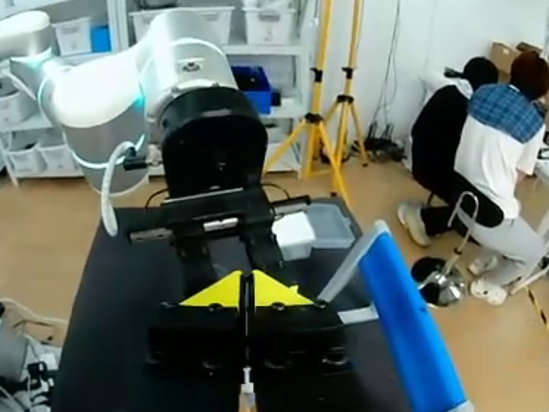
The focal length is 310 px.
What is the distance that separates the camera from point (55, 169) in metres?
1.889

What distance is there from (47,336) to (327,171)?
86.30 inches

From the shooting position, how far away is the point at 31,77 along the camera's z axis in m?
0.404

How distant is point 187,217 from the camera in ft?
0.673

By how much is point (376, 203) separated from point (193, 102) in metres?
2.111

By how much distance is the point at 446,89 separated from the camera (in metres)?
1.399

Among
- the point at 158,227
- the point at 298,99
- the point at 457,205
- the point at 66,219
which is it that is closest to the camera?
the point at 158,227

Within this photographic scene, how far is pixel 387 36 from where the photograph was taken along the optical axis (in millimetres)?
2163

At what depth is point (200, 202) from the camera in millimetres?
210

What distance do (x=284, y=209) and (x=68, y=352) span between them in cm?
54.4

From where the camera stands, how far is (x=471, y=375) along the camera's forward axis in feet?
3.689

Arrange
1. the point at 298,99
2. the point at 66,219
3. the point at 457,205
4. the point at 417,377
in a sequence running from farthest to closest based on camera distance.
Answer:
the point at 298,99 > the point at 66,219 > the point at 457,205 > the point at 417,377

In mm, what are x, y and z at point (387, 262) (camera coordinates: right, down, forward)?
(150, 78, 390)

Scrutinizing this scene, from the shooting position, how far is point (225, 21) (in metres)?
1.501

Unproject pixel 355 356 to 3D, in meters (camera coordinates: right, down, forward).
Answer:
(0.156, 0.290, 0.530)

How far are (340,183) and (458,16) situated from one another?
6.571 ft

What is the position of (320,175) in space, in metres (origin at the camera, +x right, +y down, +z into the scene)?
(0.351, -0.228, 2.367)

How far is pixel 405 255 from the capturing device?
5.818 ft

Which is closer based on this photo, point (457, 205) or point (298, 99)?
point (457, 205)

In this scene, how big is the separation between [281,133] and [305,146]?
0.754ft

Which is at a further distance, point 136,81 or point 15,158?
point 15,158

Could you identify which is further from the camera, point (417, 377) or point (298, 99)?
point (298, 99)

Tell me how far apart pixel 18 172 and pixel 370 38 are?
3057 mm
